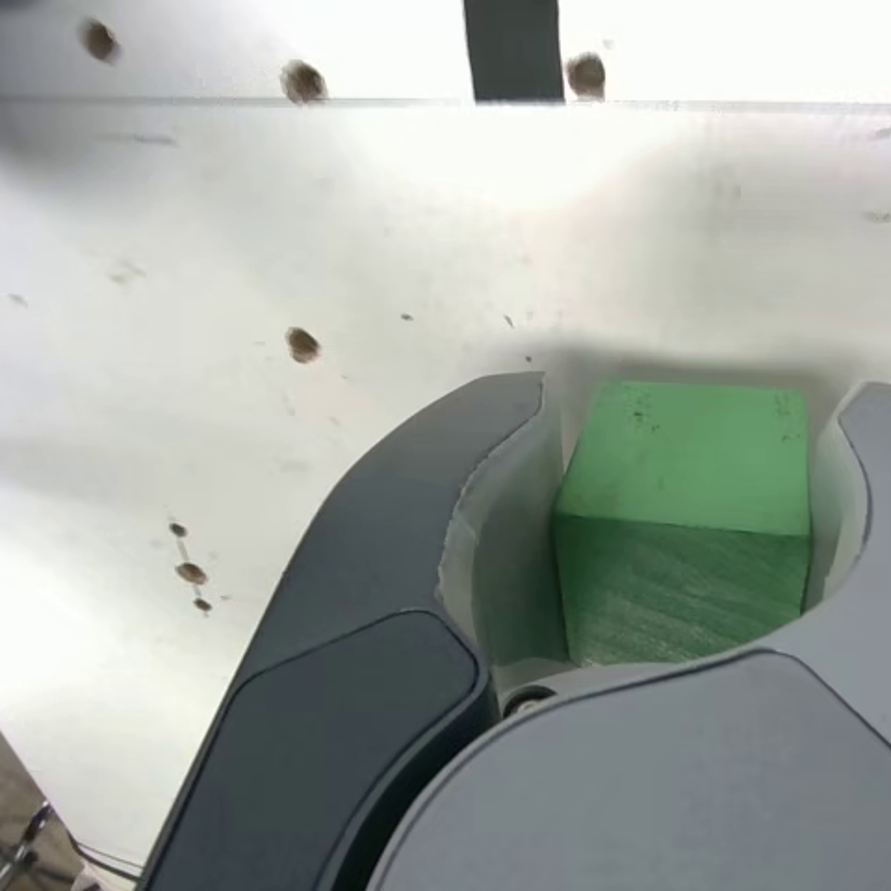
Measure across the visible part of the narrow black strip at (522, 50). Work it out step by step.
Physical span ≈ 1.9 cm
Edge pixels: (468, 52), (559, 49)
Apparent span = sqrt((559 - 468)^2 + (52 - 49)^2) = 91 px
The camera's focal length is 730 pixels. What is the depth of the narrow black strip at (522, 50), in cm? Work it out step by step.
Depth = focal length * physical span / apparent span = 730 * 1.9 / 91 = 15.2 cm
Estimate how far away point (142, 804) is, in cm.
37.7
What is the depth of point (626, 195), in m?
0.161
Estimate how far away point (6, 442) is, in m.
0.249
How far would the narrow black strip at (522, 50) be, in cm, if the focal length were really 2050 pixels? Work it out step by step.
Depth = focal length * physical span / apparent span = 2050 * 1.9 / 91 = 42.8 cm
